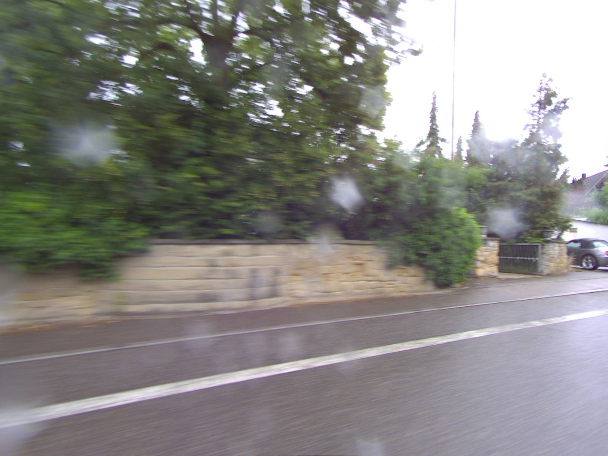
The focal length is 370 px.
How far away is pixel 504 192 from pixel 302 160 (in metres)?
13.2

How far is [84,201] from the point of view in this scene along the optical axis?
18.8ft

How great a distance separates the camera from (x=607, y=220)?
27.0m

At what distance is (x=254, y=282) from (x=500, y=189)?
520 inches

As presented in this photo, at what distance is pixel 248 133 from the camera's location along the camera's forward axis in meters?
6.69

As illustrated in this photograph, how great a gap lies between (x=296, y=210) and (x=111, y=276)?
3289 mm

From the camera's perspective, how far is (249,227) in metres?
6.85

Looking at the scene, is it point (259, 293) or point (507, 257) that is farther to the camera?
point (507, 257)

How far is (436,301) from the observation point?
754 cm

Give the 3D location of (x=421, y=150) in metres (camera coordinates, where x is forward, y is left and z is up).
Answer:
(9.06, -2.89, 1.83)

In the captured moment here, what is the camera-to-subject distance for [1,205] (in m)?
5.20

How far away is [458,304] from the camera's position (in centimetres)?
735

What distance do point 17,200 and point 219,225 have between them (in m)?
2.74

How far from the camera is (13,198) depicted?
5283 mm

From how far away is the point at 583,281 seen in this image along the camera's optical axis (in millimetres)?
10679

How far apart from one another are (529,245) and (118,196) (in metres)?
15.8

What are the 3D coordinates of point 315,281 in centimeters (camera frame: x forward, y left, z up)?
(744, -23, -103)

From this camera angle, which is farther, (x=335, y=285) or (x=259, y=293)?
(x=335, y=285)

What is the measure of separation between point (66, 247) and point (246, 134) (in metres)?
3.17

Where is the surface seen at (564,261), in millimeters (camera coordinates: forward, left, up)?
(14424, -10385, -1295)

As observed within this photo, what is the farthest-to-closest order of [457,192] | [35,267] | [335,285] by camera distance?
[457,192] → [335,285] → [35,267]

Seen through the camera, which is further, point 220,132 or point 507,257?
point 507,257

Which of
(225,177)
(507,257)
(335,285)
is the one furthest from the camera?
(507,257)
